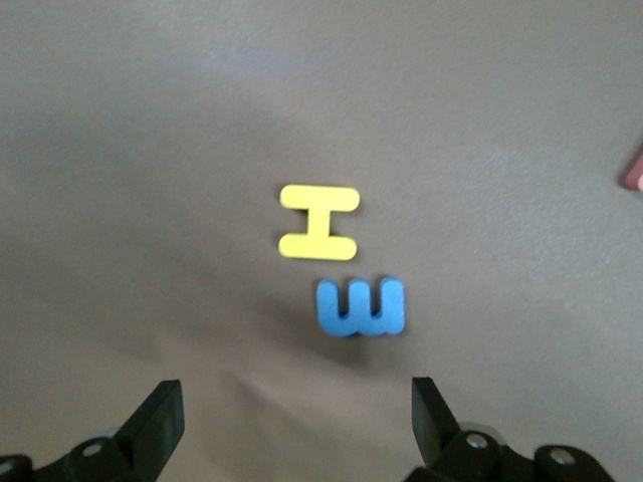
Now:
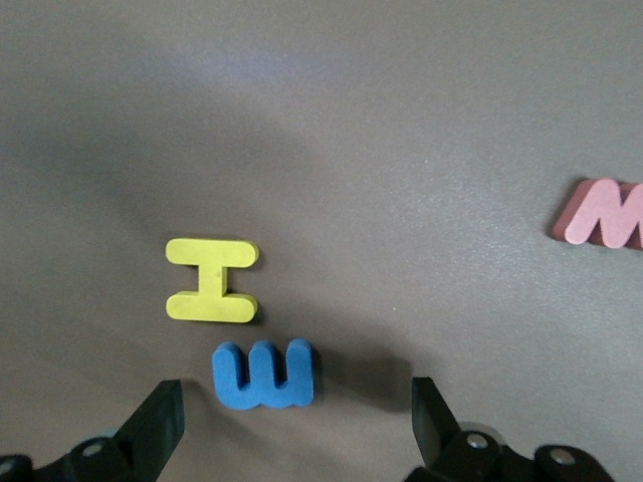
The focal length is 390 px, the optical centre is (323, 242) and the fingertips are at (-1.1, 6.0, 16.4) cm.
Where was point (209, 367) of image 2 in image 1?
[314, 297]
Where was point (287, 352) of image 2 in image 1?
[382, 288]
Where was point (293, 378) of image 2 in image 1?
[387, 310]
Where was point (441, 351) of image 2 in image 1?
[516, 290]
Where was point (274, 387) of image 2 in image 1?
[370, 317]
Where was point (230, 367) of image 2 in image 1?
[332, 299]
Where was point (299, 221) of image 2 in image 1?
[395, 171]
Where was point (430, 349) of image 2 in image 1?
[506, 289]
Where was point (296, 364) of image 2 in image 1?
[390, 298]
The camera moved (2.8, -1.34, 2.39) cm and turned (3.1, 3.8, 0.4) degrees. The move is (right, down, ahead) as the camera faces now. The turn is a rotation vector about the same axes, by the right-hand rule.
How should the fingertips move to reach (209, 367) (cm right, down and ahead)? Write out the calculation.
Same point in image 1: (314, 297)
Lens distortion: small
Corrected for the turn = (314, 297) rotated by (-3.1, -3.8, -0.4) degrees = (288, 319)
Disparity in x = 288 - 209 = 79 px
Pixels from centre = 288 - 323 = -35 px
Depth = (focal length × move right - pixels from centre × move ahead) / disparity = (390 × 2.8 - (-35) × 2.39) / 79 = (1092 - (-83.65)) / 79 = 1175.65 / 79 = 14.9 cm
Right of the camera = (x - centre x) × depth / focal length = (209 - 323) × 14.9 / 390 = -4.4 cm
Down from the camera = (y - centre y) × depth / focal length = (367 - 242) × 14.9 / 390 = 4.8 cm
From the fingertips = (right, down, depth) - fingertips = (-4.4, 4.8, 14.9) - (-1.1, 6.0, 16.4) = (-3.3, -1.2, -1.5) cm
Would the fingertips close on that exact spot? maybe
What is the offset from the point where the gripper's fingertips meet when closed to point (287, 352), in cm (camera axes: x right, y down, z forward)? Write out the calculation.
Same point in image 1: (382, 288)
Lens distortion: small
Corrected for the turn = (382, 288) rotated by (-3.1, -3.8, -0.4) degrees = (357, 309)
Disparity in x = 357 - 287 = 70 px
Pixels from centre = 357 - 323 = 34 px
Depth = (focal length × move right - pixels from centre × move ahead) / disparity = (390 × 2.8 - 34 × 2.39) / 70 = (1092 - 81.26) / 70 = 1010.74 / 70 = 14.4 cm
Right of the camera = (x - centre x) × depth / focal length = (287 - 323) × 14.4 / 390 = -1.3 cm
Down from the camera = (y - centre y) × depth / focal length = (352 - 242) × 14.4 / 390 = 4.1 cm
From the fingertips = (right, down, depth) - fingertips = (-1.3, 4.1, 14.4) - (-1.1, 6.0, 16.4) = (-0.2, -1.9, -2.0) cm
Would the fingertips close on that exact spot? no
